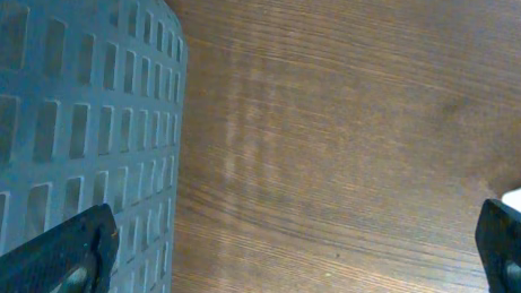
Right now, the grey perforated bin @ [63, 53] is 13.9 cm from the gripper tips.
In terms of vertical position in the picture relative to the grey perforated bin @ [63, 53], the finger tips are further down.
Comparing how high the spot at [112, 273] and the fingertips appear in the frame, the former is lower.
